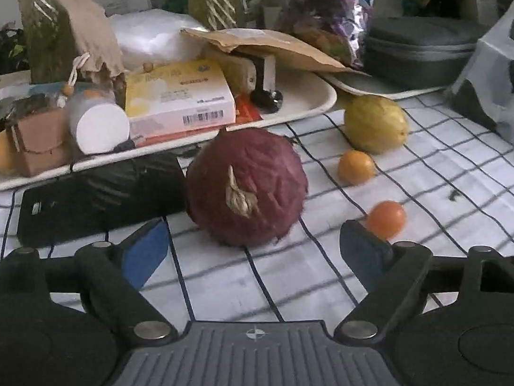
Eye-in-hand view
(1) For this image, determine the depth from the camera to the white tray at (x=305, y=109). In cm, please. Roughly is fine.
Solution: 38 centimetres
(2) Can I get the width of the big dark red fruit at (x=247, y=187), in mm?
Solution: 77 millimetres
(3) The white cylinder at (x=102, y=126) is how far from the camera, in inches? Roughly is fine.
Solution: 12 inches
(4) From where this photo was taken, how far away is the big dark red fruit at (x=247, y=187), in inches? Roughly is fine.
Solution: 8 inches
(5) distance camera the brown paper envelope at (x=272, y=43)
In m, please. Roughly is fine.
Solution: 0.32 metres
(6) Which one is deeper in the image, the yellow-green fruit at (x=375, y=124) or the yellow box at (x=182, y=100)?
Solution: The yellow box
